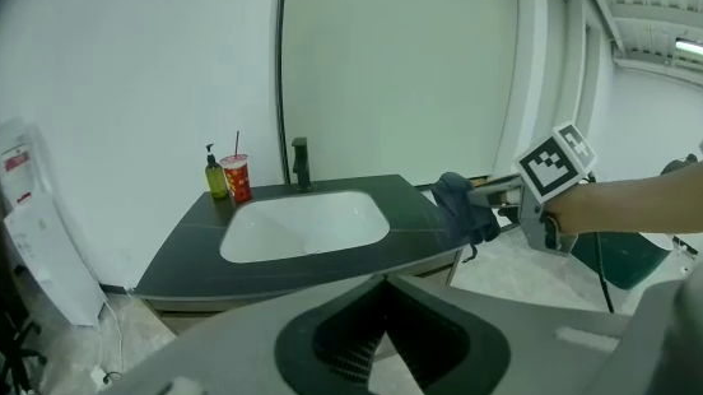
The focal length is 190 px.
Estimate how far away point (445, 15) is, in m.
0.83
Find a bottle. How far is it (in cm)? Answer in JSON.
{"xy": [212, 176], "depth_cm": 49.8}
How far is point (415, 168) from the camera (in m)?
1.19
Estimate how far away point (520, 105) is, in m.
1.16
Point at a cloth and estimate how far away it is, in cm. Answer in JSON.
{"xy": [462, 204], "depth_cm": 31.2}
